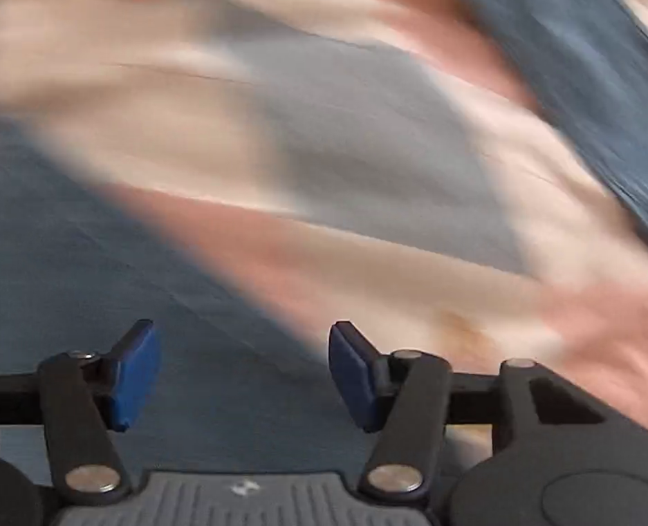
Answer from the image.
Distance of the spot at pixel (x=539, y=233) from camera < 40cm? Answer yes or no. Yes.
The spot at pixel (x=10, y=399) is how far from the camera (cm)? About 8.0cm.
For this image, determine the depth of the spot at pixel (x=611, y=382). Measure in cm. About 23.7cm.
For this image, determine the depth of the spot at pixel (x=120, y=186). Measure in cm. About 18.8cm.
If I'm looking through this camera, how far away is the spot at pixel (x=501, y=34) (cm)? About 28.1cm.
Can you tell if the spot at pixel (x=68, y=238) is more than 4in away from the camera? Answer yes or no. Yes.
